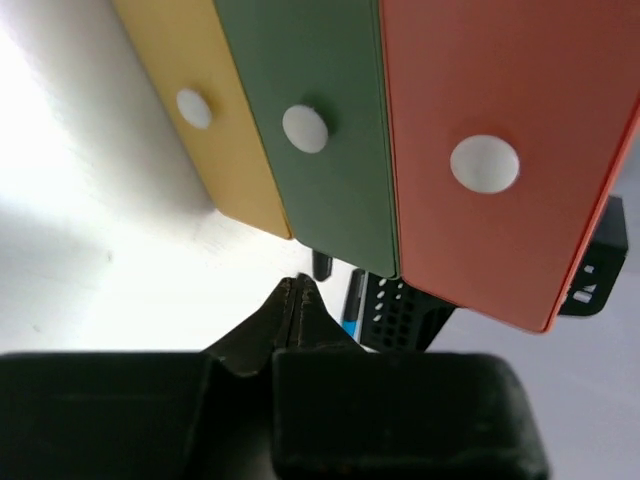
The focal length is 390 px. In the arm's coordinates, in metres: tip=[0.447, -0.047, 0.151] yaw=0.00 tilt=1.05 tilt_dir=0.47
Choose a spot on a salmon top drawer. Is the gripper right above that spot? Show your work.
Salmon top drawer: at (514, 92)
Going straight down, the gripper lands at: (94, 210)
Offset right in the picture ≈ 0.031 m
Offset up in the picture ≈ 0.071 m
Picture right, in the arm's axes = (cos(yaw), sin(yaw)) = (cos(0.00), sin(0.00)) = (1.000, 0.000)
Picture up, in the arm's axes = (-sin(yaw), cos(yaw)) = (0.000, 1.000)
Move = offset right × picture right + offset up × picture up = 0.031 × (1.000, 0.000) + 0.071 × (0.000, 1.000) = (0.031, 0.071) m
Target = tip + move = (0.447, -0.047) + (0.031, 0.071) = (0.478, 0.024) m
Length of the move = √(0.031² + 0.071²) = 0.077 m
Lined up (within 0.02 m)? 0.077 ≥ 0.02, so no
